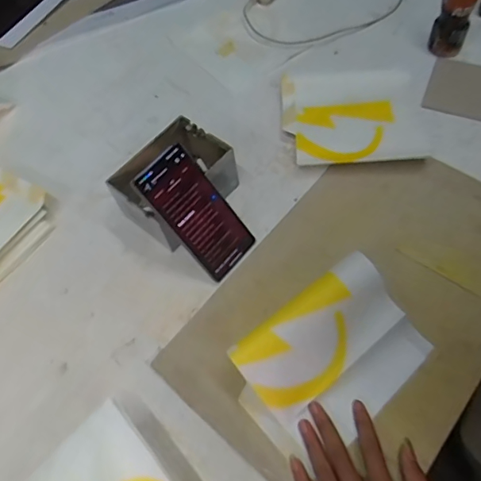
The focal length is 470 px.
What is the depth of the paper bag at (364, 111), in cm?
67.3
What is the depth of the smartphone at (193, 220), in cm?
56.1
